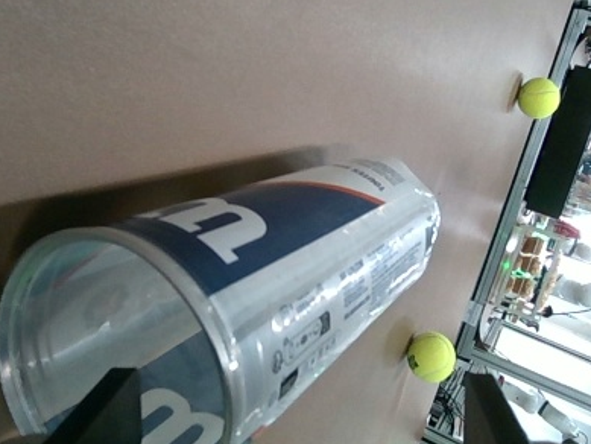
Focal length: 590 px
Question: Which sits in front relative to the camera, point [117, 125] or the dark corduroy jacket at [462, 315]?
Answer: I'd need a view that shows the dark corduroy jacket, and this one doesn't.

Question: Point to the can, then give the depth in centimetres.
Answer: [230, 333], 14.1 centimetres

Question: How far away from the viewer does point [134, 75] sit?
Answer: I'd say 17.4 centimetres.

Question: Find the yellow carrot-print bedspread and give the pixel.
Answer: I don't see the yellow carrot-print bedspread anywhere in the frame.

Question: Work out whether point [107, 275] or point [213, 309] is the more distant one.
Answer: Point [107, 275] is more distant.

